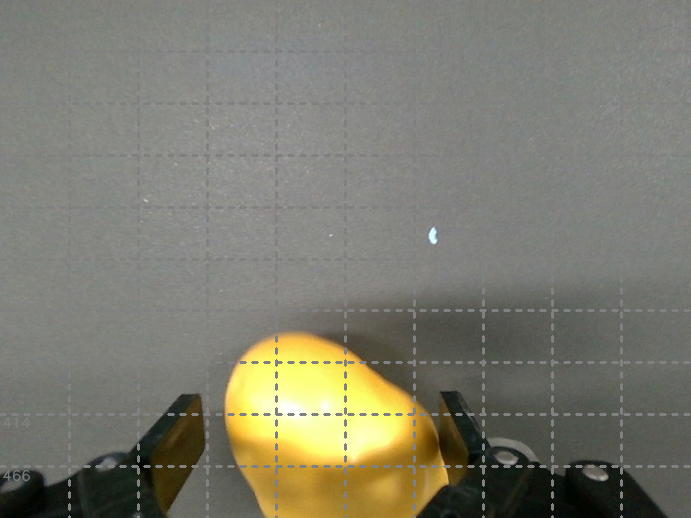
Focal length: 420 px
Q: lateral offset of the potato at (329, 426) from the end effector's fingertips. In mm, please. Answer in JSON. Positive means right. {"right_mm": 4}
